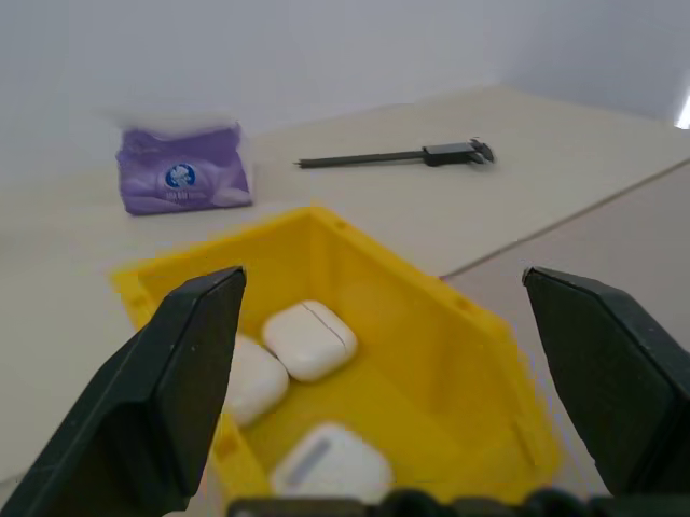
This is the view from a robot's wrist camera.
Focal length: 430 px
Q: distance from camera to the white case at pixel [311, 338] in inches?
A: ~9.1 inches.
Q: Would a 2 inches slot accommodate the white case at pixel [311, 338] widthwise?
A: Yes.
